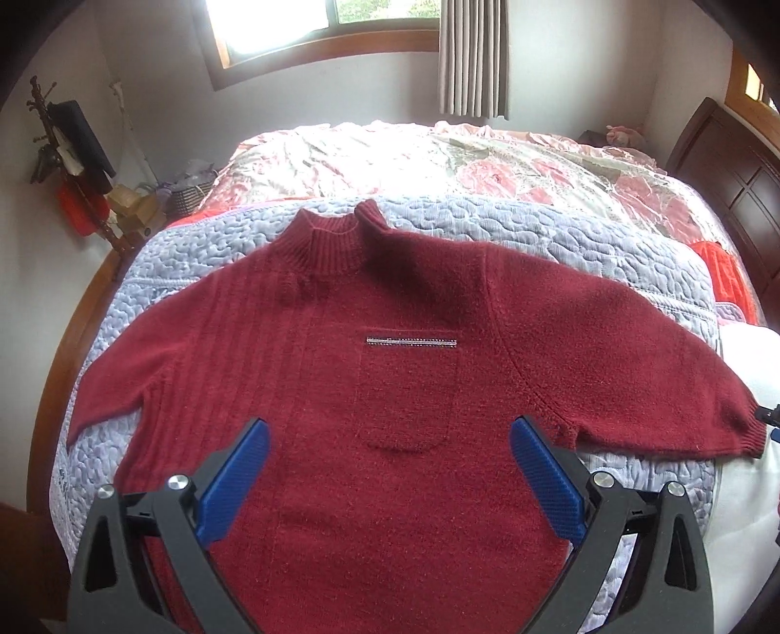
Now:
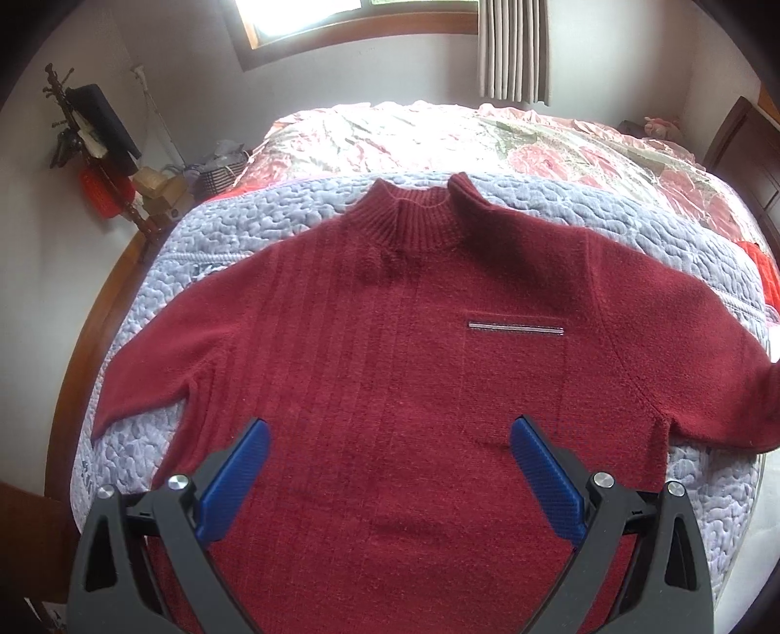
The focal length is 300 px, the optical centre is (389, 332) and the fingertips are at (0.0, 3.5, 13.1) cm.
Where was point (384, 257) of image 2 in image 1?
[299, 282]
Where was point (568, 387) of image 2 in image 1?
[458, 396]
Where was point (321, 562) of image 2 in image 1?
[240, 546]
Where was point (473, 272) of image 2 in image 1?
[374, 292]
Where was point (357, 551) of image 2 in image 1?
[268, 538]
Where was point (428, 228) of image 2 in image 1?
[337, 253]
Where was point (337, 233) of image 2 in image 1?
[264, 261]
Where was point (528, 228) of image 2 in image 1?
[423, 248]
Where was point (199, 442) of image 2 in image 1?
[151, 443]
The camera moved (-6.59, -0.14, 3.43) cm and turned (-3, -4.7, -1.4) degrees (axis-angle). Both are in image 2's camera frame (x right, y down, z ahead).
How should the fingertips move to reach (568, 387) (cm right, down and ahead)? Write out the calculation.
In image 1: (458, 396)
Lens distortion: too large to triangulate
Depth ≈ 20.7 cm
Right of the camera ≈ 14.3 cm
Down from the camera ≈ 4.4 cm
From the fingertips = (right, down, depth) − fingertips = (14.3, 4.4, 20.7) − (0.0, 3.5, 13.1) = (14.3, 0.9, 7.6) cm
Between the fingers? no
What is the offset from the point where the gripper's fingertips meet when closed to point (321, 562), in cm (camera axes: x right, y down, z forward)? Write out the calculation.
In image 1: (240, 546)
Lens distortion: too large to triangulate
Depth ≈ 17.6 cm
Right of the camera ≈ -5.3 cm
Down from the camera ≈ 17.7 cm
From the fingertips = (right, down, depth) − fingertips = (-5.3, 17.7, 17.6) − (0.0, 3.5, 13.1) = (-5.3, 14.2, 4.5) cm
Between the fingers? no
